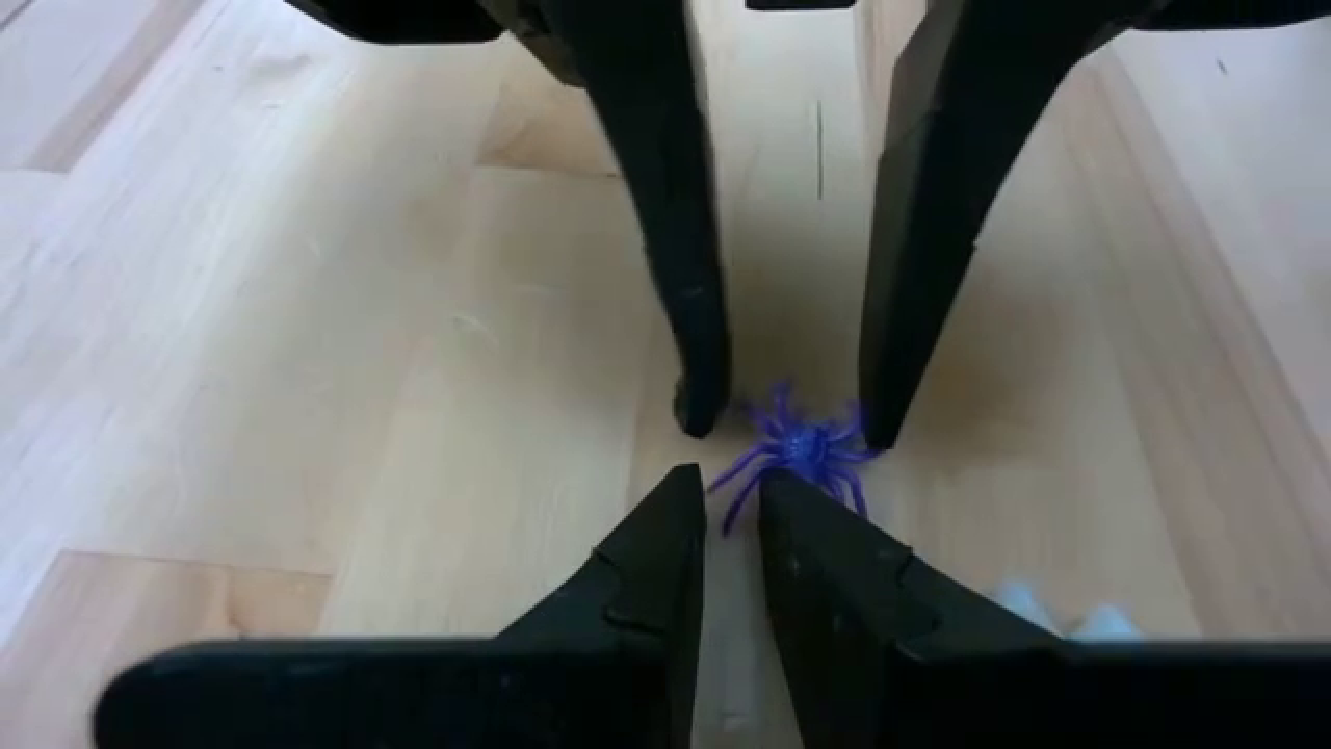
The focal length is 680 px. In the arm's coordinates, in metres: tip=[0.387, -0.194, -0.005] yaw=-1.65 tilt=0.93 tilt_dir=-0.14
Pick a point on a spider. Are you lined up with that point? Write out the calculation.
Spider: at (805, 446)
Where the gripper would land, going straight down: (731, 503)
Error right in the image ≈ 0.013 m
Error up in the image ≈ 0.010 m
Image right, in the arm's axes = (cos(yaw), sin(yaw)) = (cos(-1.65), sin(-1.65)) = (-0.079, -0.997)
Image up, in the arm's axes = (-sin(yaw), cos(yaw)) = (0.997, -0.079)
Move = error right × image right + error up × image up = 0.013 × (-0.079, -0.997) + 0.010 × (0.997, -0.079) = (0.009, -0.014) m
Goal = tip + move = (0.387, -0.194) + (0.009, -0.014) = (0.396, -0.208) m
Distance to move = √(0.009² + (-0.014)²) = 0.017 m
Lined up (within 0.02 m)? 0.017 < 0.02, so yes
